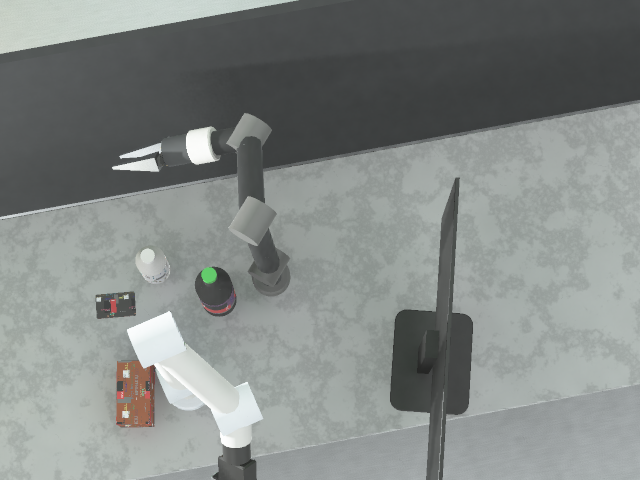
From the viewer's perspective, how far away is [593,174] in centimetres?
339.1

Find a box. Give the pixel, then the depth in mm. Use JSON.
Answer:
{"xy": [135, 395], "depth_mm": 3212}

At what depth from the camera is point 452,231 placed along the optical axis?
2876 mm

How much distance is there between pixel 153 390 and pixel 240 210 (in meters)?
0.631

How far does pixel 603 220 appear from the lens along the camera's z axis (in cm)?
336.9

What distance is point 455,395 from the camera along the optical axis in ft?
10.769

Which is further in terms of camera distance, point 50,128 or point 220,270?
point 50,128

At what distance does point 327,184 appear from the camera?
3.388m

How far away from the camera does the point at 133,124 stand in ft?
11.416

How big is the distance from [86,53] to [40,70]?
4.37 inches

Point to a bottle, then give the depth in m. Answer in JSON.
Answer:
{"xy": [152, 264], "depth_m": 3.212}

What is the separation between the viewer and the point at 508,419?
394.4 centimetres

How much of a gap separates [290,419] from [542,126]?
86.0cm

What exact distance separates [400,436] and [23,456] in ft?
3.525

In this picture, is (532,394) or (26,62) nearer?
(26,62)

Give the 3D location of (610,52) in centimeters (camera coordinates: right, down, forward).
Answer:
(69.0, -44.6, 363.2)

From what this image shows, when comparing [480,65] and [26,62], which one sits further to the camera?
[480,65]

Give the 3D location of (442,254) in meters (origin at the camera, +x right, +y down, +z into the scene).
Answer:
(0.251, 0.030, 3.128)

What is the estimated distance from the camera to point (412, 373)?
10.801 ft
